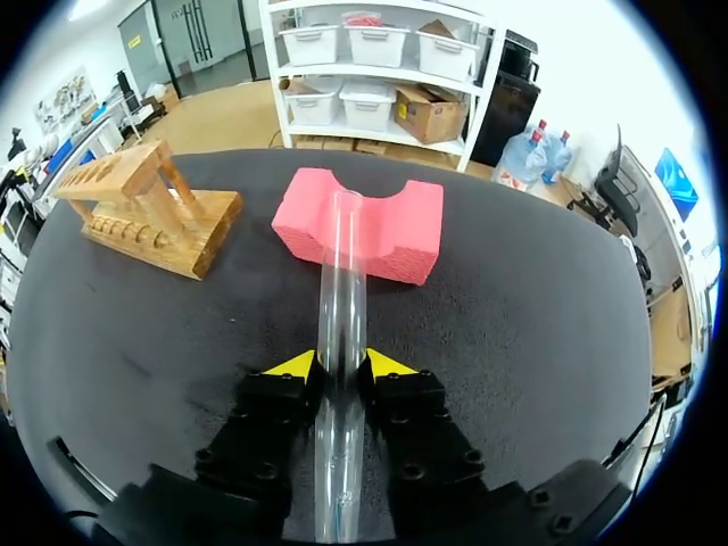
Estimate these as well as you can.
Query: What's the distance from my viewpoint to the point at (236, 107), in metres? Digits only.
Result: 1.940
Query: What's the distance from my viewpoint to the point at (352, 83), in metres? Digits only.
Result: 1.146
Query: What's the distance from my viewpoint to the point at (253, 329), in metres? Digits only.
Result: 0.122
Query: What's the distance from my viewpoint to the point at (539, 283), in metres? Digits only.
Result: 0.134
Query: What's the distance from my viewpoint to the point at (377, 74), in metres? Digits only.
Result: 0.899
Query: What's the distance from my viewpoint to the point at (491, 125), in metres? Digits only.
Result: 1.099
